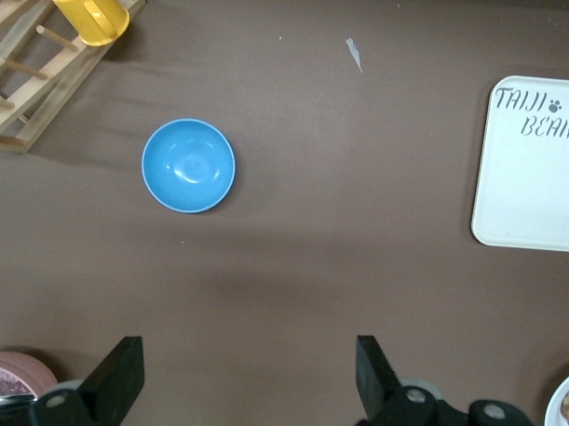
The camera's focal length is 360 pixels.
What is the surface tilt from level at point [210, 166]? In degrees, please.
About 7 deg.
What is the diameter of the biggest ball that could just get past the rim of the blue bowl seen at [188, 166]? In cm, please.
About 12.5 centimetres.
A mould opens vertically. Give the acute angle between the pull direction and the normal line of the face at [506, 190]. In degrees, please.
About 0 deg.
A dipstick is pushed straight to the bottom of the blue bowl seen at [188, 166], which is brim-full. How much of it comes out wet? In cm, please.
About 3.2 centimetres.
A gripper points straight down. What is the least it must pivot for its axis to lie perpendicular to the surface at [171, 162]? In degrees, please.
About 24 deg.
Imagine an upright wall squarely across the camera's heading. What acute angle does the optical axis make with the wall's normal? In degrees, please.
About 83 deg.
